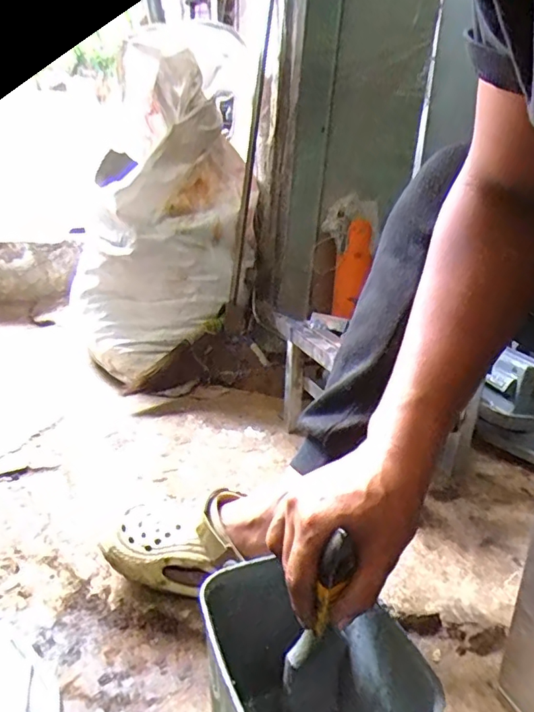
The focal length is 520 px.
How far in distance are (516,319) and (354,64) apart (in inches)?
35.23

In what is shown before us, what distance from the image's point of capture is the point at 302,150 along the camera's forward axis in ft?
3.491

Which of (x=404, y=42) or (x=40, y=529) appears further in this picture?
(x=404, y=42)

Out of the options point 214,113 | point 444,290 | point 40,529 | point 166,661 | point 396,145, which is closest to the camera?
point 444,290

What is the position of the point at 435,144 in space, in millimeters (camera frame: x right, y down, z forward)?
(412, -516, 1258)

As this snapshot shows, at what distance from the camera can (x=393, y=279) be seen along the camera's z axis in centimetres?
51.0

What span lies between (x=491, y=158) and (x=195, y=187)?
81.0 cm

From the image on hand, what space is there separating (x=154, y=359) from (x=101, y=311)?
0.151 meters

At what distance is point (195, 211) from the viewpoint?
107.9cm

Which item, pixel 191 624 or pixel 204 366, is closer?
pixel 191 624

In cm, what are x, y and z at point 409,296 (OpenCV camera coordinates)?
(13.6, -5.7, 49.3)

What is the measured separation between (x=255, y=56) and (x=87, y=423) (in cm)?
89.3

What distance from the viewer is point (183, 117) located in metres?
1.022

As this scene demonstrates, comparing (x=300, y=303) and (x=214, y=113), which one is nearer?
(x=214, y=113)

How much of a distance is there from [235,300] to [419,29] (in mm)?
691

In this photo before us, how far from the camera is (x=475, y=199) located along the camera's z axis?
35.8cm

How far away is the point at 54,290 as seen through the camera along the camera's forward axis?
5.277ft

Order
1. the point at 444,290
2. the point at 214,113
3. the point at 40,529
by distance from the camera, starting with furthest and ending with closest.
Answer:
the point at 214,113
the point at 40,529
the point at 444,290

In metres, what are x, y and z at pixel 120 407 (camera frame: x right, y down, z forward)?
(-0.285, 0.100, 1.001)

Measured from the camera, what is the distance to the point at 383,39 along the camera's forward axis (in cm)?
106.5

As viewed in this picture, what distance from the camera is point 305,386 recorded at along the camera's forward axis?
0.930 metres

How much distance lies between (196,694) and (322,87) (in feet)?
3.400

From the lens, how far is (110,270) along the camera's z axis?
103.9 centimetres
